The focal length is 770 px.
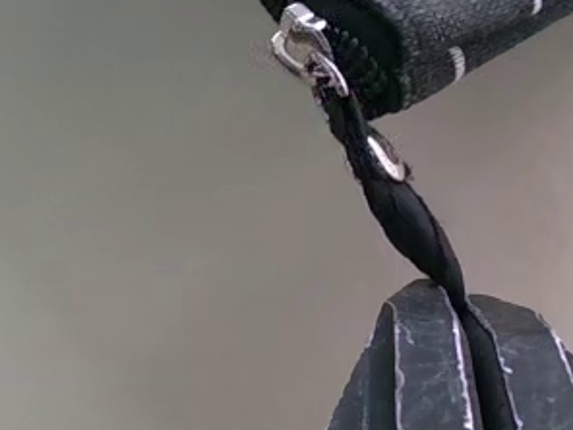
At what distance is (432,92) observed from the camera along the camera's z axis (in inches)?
3.91

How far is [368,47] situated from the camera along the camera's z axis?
96 mm

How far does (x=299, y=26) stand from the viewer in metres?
0.099

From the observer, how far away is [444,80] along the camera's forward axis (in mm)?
99

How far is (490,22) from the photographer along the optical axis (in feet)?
0.337

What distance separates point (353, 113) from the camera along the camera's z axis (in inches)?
3.73

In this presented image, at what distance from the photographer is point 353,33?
3.84 inches

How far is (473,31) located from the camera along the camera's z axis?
3.95 inches

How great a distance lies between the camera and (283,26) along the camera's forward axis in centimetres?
10.1
